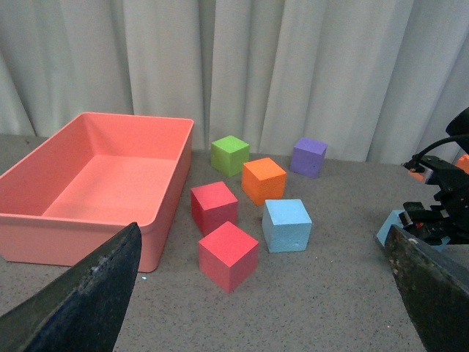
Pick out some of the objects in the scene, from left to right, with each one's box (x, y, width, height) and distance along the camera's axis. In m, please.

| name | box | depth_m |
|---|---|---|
| pink plastic bin | [0, 113, 193, 159] | 0.609 |
| red cube | [191, 181, 47, 55] | 0.456 |
| red cube | [199, 221, 60, 72] | 0.373 |
| green cube | [211, 136, 38, 41] | 0.602 |
| orange cube | [242, 158, 45, 48] | 0.520 |
| purple cube | [290, 137, 37, 41] | 0.630 |
| orange cube | [456, 154, 13, 20] | 0.654 |

